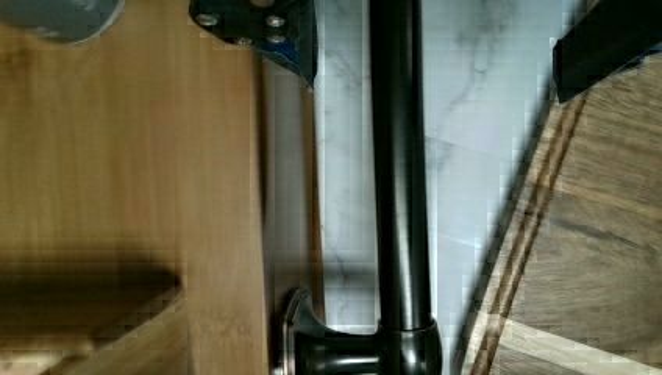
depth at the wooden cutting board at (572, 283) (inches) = 10.0
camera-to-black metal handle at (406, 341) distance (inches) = 7.6
